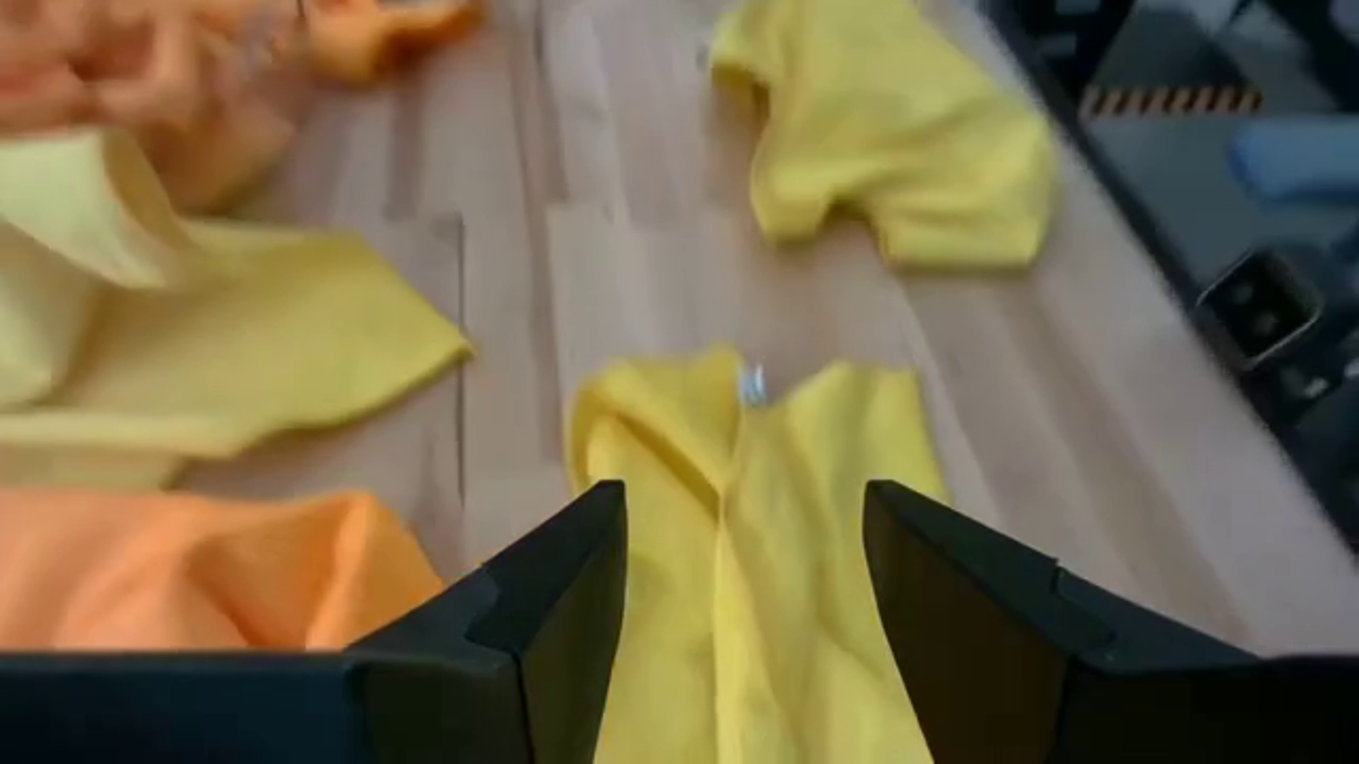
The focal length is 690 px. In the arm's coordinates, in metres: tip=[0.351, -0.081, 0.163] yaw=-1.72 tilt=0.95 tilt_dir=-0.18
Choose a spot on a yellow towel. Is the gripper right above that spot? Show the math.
Yellow towel: pixel (899, 139)
Going straight down, the gripper lands at: (700, 692)
Offset right in the picture ≈ 0.108 m
Offset up in the picture ≈ 0.270 m
Picture right, in the arm's axes = (cos(yaw), sin(yaw)) = (cos(-1.72), sin(-1.72)) = (-0.149, -0.989)
Picture up, in the arm's axes = (-sin(yaw), cos(yaw)) = (0.989, -0.149)
Move = offset right × picture right + offset up × picture up = 0.108 × (-0.149, -0.989) + 0.270 × (0.989, -0.149) = (0.251, -0.147) m
Goal = tip + move = (0.351, -0.081) + (0.251, -0.147) = (0.602, -0.228) m
Length of the move = √(0.251² + (-0.147)²) = 0.291 m
Lined up (within 0.02 m)? 0.291 ≥ 0.02, so no
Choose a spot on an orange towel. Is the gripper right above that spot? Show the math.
Orange towel: pixel (270, 582)
Going straight down, the gripper lands at: (700, 692)
Offset right in the picture ≈ -0.147 m
Offset up in the picture ≈ 0.031 m
Picture right, in the arm's axes = (cos(yaw), sin(yaw)) = (cos(-1.72), sin(-1.72)) = (-0.149, -0.989)
Picture up, in the arm's axes = (-sin(yaw), cos(yaw)) = (0.989, -0.149)
Move = offset right × picture right + offset up × picture up = -0.147 × (-0.149, -0.989) + 0.031 × (0.989, -0.149) = (0.053, 0.141) m
Goal = tip + move = (0.351, -0.081) + (0.053, 0.141) = (0.404, 0.060) m
Length of the move = √(0.053² + 0.141²) = 0.151 m
Lined up (within 0.02 m)? 0.151 ≥ 0.02, so no
